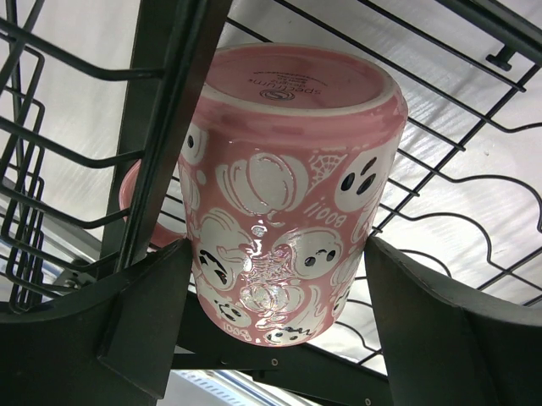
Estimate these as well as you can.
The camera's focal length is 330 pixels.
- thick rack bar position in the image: 169,127
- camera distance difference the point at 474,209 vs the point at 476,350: 5.1 in.
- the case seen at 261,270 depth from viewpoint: Not in frame.
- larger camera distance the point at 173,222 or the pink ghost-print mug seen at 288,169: The point at 173,222.
